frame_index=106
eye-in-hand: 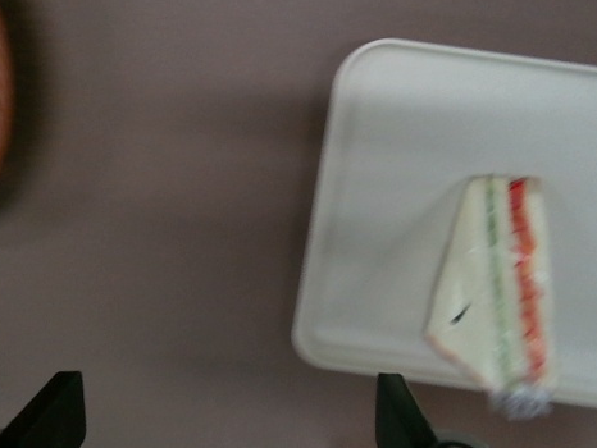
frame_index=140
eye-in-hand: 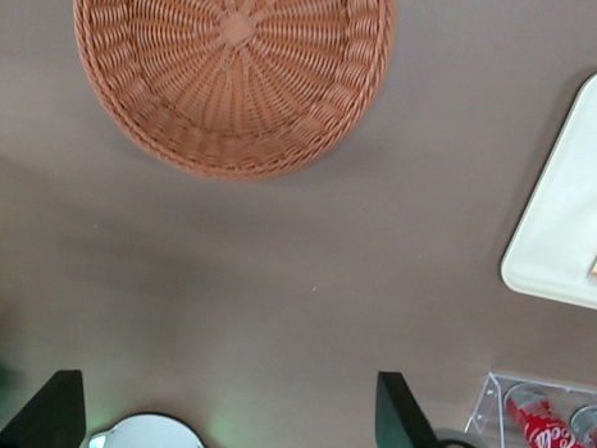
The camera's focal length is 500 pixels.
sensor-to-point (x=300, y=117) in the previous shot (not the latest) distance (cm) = 35
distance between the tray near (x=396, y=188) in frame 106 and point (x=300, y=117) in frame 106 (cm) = 9
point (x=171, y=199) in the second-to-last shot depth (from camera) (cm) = 38
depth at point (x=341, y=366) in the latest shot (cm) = 66
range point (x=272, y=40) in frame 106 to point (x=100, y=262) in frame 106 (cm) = 22
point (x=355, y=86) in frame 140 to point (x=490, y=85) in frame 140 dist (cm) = 15
